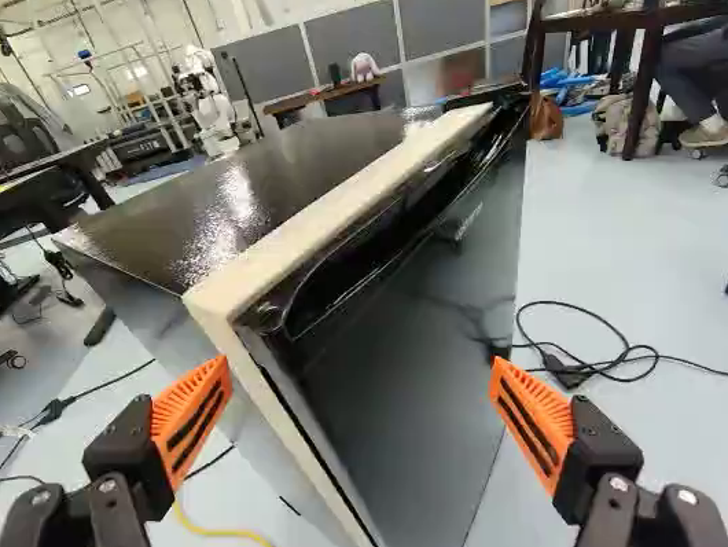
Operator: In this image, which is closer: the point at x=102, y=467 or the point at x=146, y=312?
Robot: The point at x=102, y=467.
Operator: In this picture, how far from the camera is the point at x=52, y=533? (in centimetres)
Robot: About 8.9cm.
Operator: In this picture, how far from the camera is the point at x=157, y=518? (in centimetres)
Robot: About 11.3cm.
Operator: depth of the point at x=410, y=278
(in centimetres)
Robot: About 25.2cm.
